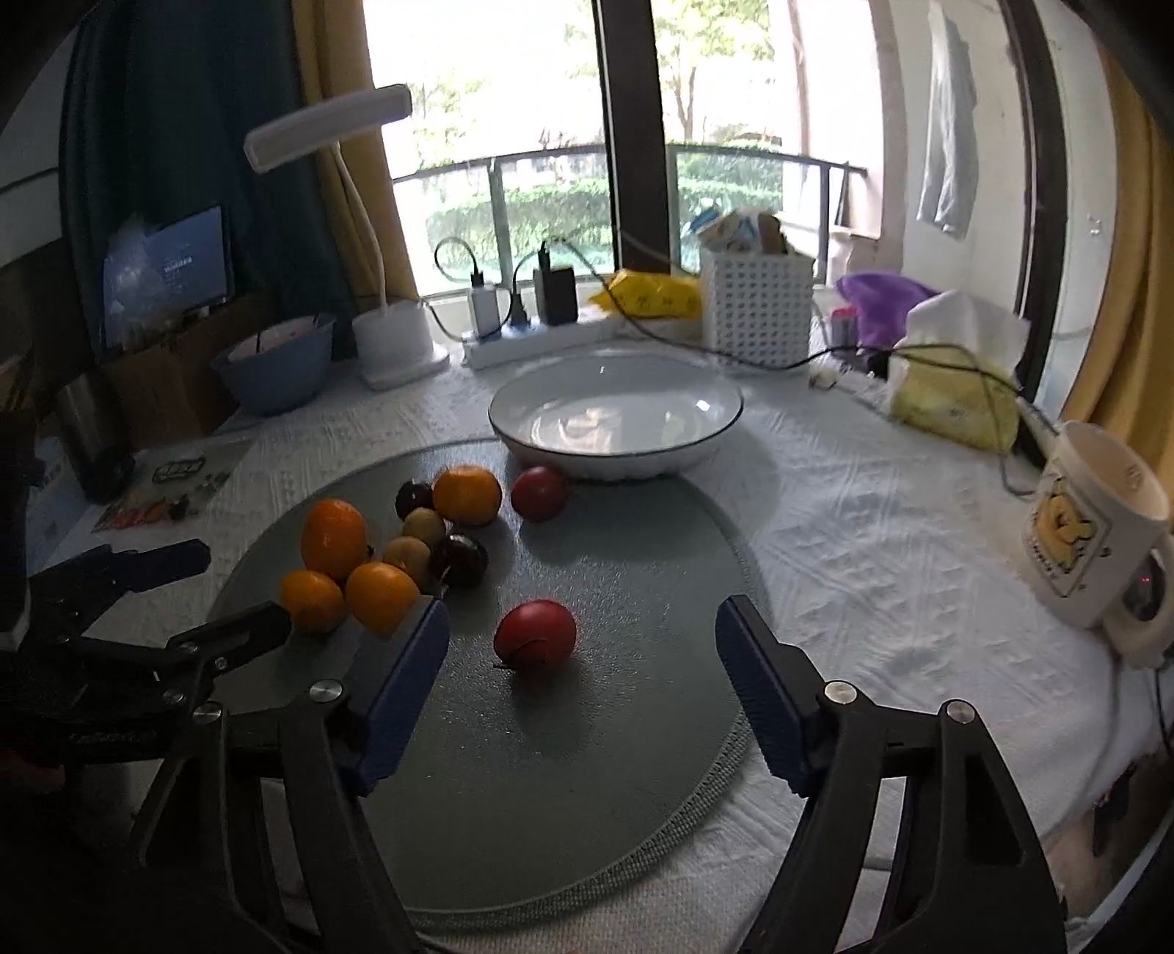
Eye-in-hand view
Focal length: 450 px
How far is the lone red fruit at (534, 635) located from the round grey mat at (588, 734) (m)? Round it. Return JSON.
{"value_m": 0.04}
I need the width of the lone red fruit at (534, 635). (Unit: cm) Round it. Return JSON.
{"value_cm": 3}
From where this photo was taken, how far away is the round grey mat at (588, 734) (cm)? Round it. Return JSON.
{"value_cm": 15}
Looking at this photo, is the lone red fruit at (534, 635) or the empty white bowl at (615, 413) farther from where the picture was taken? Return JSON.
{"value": "empty white bowl"}
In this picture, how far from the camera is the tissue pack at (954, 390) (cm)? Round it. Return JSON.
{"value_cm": 27}
